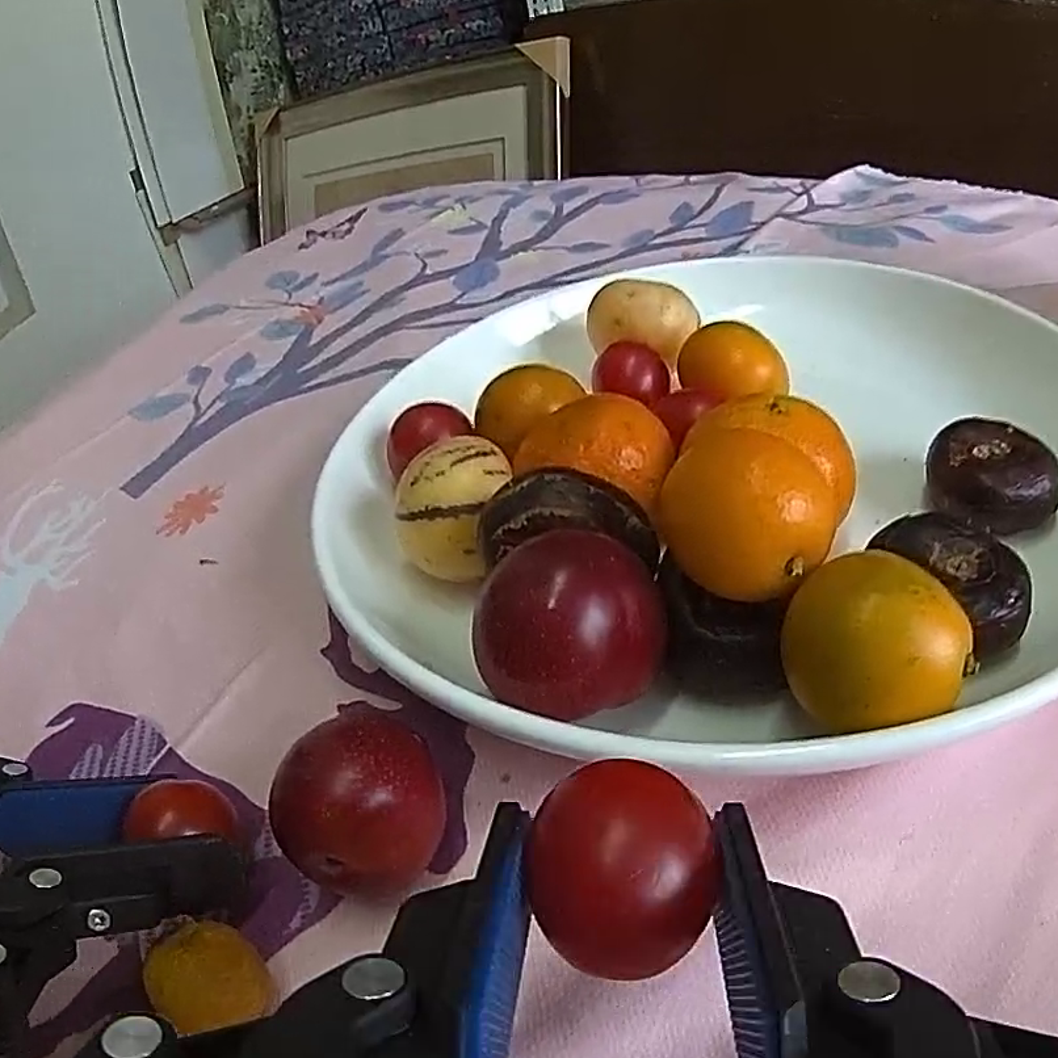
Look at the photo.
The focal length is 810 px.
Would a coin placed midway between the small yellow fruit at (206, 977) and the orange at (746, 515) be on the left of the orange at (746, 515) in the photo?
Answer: yes
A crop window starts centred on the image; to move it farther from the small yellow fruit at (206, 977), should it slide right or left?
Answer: right
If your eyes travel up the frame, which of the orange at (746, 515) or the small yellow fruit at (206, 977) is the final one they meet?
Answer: the orange
